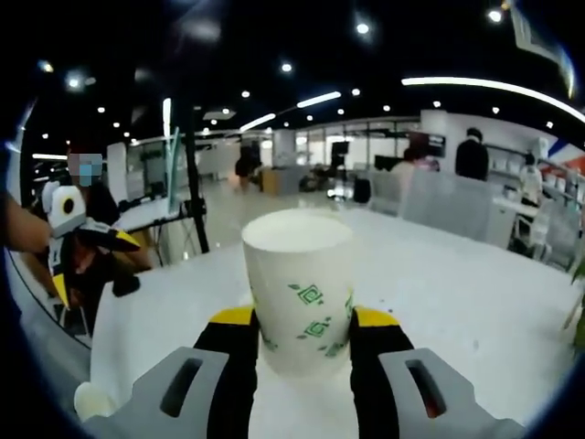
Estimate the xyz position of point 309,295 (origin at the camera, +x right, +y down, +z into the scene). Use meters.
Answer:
(0.003, 0.030, 0.074)

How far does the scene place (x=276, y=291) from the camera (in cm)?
7.6

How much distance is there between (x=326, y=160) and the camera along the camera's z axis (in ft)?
17.286

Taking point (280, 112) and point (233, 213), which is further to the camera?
point (280, 112)

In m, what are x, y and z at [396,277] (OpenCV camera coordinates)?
(0.234, 0.138, 0.429)

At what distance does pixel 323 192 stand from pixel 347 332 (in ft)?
17.465

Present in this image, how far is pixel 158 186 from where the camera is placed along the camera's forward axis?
4.756 meters

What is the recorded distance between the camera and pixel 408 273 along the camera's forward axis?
17.28 inches

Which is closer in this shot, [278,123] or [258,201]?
[258,201]

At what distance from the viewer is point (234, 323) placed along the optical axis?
0.256 feet

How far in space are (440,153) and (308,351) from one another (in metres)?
3.052

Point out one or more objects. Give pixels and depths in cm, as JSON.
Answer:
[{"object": "white paper cup", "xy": [300, 288], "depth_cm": 7.3}]

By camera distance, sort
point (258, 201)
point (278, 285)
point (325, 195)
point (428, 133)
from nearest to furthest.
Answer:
1. point (278, 285)
2. point (428, 133)
3. point (258, 201)
4. point (325, 195)

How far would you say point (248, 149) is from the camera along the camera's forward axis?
204.62 inches

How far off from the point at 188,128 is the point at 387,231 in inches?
32.11

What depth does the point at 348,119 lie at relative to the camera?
489.6cm

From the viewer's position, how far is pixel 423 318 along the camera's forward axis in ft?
0.934

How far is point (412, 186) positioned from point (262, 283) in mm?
970
